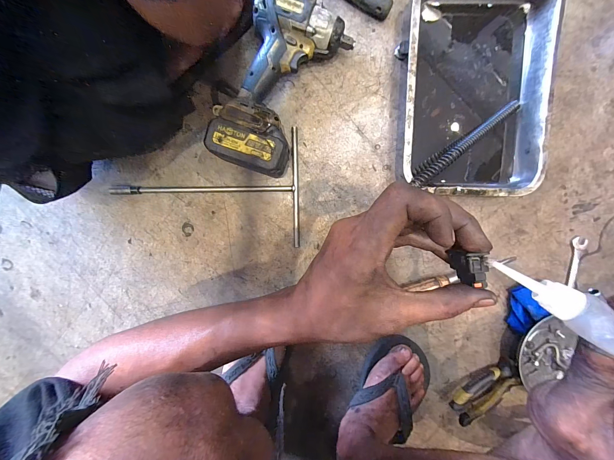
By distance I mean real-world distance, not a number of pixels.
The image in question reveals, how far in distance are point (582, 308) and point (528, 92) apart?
0.415 metres

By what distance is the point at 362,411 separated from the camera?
415 millimetres

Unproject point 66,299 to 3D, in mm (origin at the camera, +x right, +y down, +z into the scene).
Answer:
(-422, 123, 454)

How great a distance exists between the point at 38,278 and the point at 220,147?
0.407 m

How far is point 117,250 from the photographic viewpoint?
0.442 meters

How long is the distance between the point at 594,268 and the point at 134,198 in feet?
2.566

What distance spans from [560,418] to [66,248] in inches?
24.89

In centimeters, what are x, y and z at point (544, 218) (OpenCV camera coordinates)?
(39.8, -1.9, 43.2)

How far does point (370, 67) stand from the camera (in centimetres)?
41.0

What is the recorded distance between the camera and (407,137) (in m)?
0.373

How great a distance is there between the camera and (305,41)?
36.4 cm

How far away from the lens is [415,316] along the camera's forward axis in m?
0.154

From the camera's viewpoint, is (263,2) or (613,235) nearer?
(263,2)

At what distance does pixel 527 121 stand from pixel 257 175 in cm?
42.6

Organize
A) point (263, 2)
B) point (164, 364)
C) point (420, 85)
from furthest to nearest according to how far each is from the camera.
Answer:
point (420, 85) > point (263, 2) > point (164, 364)

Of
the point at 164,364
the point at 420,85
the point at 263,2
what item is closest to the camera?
the point at 164,364

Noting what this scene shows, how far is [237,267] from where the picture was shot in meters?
0.450

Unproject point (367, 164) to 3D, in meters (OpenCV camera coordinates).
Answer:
(0.099, -0.108, 0.425)

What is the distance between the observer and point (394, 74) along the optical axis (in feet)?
1.349

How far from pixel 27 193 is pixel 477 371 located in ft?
2.408

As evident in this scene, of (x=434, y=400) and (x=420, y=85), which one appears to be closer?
(x=420, y=85)

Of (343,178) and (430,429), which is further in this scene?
(430,429)

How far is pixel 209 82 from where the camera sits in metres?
0.406
